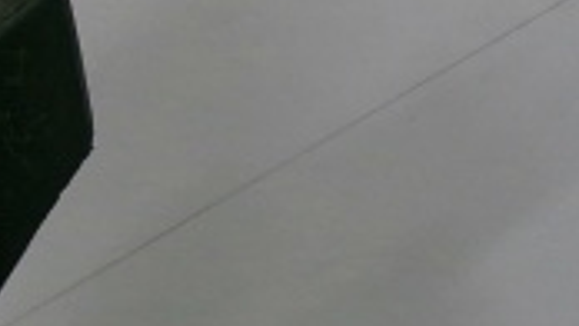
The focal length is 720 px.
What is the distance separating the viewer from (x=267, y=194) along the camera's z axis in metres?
0.189

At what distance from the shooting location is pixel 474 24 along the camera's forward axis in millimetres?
204

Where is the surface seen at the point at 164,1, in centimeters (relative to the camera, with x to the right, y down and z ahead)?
(-3.6, -4.8, 21.2)

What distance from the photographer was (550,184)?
0.186 metres

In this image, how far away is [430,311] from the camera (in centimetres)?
17.6

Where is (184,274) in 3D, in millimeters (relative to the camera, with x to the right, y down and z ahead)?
(-25, 26, 183)

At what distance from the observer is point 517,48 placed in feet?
0.658

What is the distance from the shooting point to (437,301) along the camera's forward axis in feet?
0.580

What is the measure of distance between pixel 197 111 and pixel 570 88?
0.339ft

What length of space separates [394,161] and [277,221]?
34 millimetres

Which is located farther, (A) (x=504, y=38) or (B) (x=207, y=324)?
(A) (x=504, y=38)

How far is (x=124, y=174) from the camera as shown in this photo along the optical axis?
193 millimetres

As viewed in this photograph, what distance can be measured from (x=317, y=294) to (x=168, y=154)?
54 millimetres

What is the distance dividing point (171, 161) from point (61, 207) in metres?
0.029

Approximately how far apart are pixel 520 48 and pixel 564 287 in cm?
6.8

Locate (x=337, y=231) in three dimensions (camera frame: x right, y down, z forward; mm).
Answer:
(13, 17, 184)

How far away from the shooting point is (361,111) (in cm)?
19.6

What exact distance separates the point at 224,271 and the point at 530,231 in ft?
0.252

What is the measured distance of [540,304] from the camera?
0.573 feet

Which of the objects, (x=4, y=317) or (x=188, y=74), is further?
(x=188, y=74)
